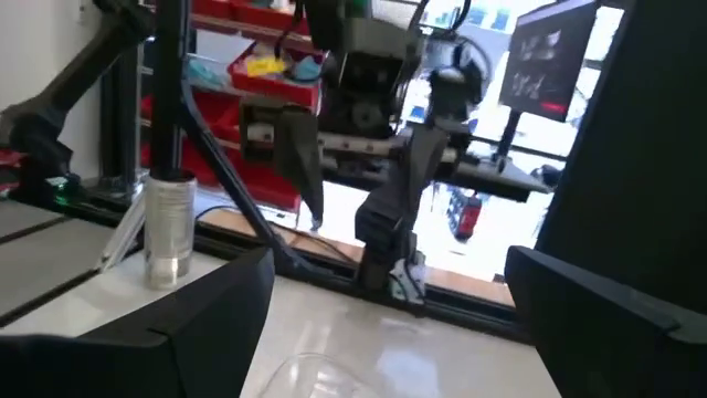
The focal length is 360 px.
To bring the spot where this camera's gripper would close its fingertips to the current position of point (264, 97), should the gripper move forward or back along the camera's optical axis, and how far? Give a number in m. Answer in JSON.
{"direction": "forward", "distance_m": 0.156}

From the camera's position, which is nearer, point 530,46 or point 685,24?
point 685,24

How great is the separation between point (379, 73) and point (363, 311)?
14.97 inches

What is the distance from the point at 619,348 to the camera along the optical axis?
0.217ft

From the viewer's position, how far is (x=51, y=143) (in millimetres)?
596

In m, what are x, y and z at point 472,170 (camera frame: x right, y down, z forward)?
(0.384, -0.097, 1.220)

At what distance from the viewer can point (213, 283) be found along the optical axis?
0.257 ft

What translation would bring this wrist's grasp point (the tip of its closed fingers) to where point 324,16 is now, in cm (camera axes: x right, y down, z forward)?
(-3.9, -16.6, 17.8)

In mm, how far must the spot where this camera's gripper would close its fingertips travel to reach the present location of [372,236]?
418

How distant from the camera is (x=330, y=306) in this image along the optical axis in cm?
53.2

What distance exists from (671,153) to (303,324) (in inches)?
29.09

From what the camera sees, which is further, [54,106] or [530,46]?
[530,46]

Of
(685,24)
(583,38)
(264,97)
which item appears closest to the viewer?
(264,97)

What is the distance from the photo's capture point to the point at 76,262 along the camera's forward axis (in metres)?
0.495

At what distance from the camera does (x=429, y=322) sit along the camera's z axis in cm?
55.0

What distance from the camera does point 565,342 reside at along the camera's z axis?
81mm

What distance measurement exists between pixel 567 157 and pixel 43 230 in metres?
0.964

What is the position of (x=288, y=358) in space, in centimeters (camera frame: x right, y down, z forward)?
(-8.3, 18.7, 42.0)

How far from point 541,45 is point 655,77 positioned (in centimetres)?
46.1

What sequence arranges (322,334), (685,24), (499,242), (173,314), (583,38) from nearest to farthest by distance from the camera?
(173,314) < (322,334) < (685,24) < (583,38) < (499,242)

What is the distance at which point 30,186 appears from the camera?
60.6cm

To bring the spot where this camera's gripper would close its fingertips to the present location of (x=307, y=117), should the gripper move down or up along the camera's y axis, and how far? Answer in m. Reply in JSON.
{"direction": "up", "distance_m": 0.076}

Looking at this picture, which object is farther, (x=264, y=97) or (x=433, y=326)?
(x=433, y=326)

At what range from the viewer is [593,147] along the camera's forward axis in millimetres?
720

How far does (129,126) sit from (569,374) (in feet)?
9.369

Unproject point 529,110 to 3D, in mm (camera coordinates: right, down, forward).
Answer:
(520, -273, 1088)

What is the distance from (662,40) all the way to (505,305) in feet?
1.837
